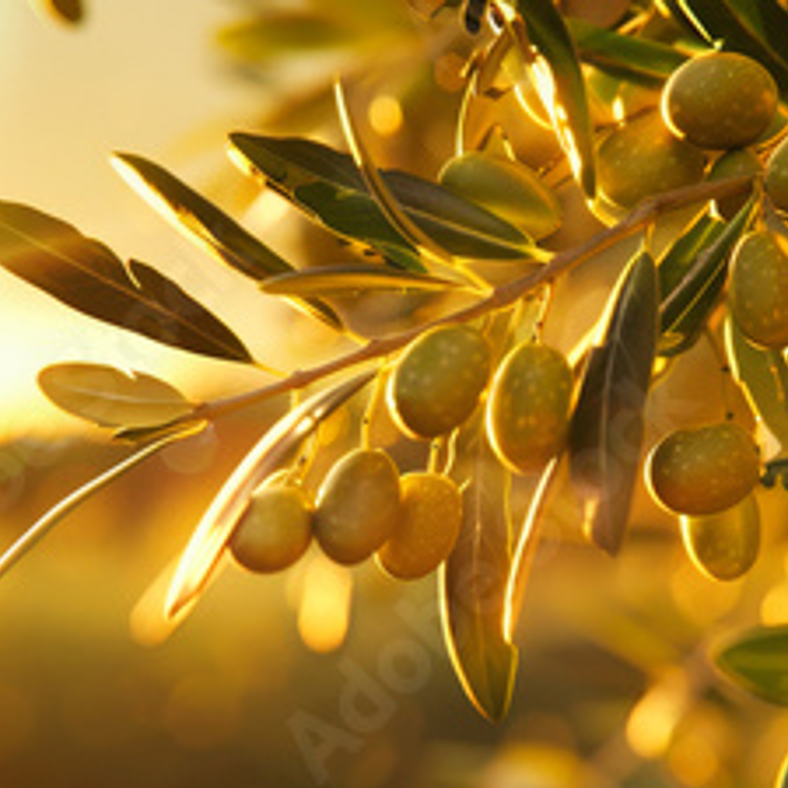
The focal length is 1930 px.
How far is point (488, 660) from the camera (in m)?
0.345
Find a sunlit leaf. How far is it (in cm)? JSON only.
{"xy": [89, 274], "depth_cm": 34.2}
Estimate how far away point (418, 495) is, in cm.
32.9
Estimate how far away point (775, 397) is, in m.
0.341
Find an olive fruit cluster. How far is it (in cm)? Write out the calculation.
Pixel: (355, 520)
Edge pixels: (236, 527), (460, 509)
Size in the image = √((460 - 236)² + (527 - 509)²) = 225 px
True size ≈ 3.7 cm
Depth = focal length · true size / size in the image = 1930 · 3.7 / 225 = 31.7 cm
